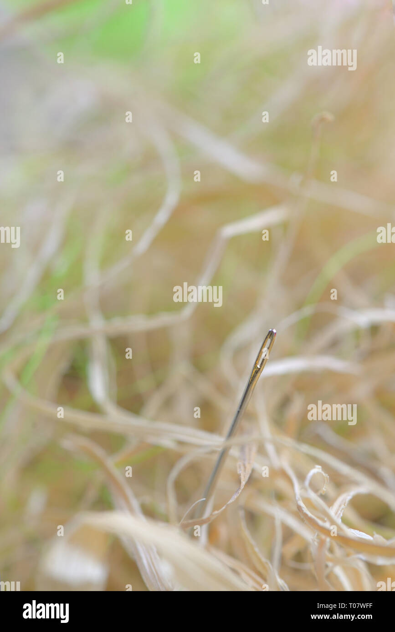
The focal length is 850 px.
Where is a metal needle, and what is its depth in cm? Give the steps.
Position in the image: (238, 416)
Edge pixels: (197, 517), (273, 329)
Apparent size = sqrt((273 - 197)^2 + (517 - 329)^2) = 203 px
Physical size ≈ 3.6 cm
Depth = focal length * physical size / apparent size = 850 * 3.6 / 203 = 15.1 cm
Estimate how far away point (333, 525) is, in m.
0.160
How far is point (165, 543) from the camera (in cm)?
15.2
